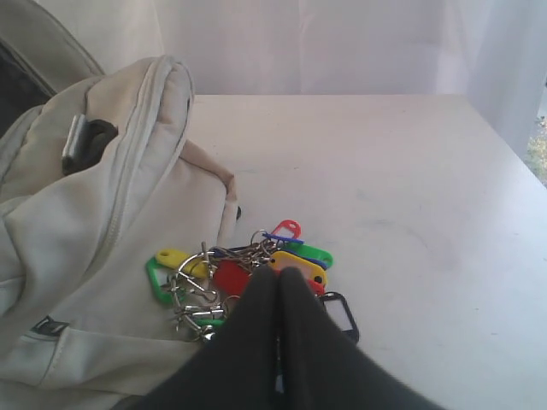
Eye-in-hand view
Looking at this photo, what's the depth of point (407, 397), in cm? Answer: 6.1 centimetres
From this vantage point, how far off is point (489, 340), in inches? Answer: 11.8 inches
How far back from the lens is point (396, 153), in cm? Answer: 52.6 centimetres
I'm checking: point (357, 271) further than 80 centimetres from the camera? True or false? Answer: false
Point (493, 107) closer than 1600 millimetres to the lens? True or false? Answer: true
